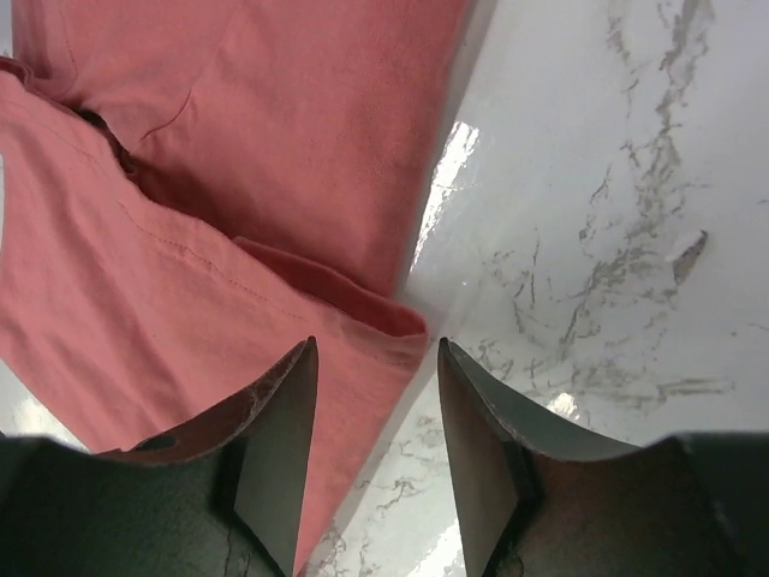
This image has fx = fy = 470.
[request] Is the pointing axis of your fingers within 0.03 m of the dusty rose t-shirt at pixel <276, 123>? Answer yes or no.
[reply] No.
